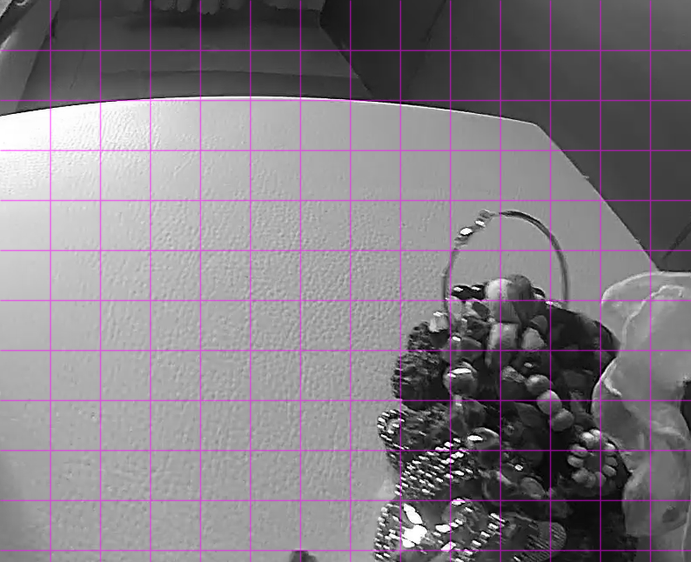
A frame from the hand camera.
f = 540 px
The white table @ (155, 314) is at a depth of 15cm.
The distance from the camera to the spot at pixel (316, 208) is 21cm.
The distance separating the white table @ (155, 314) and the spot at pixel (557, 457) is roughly 12cm.
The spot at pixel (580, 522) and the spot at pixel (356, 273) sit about 11cm from each other.
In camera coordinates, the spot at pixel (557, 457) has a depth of 12cm.
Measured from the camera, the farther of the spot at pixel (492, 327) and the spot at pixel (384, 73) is the spot at pixel (384, 73).
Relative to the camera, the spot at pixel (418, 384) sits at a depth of 15cm.
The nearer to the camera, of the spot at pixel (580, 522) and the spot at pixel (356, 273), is the spot at pixel (580, 522).
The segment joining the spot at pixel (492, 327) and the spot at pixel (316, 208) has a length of 9cm.
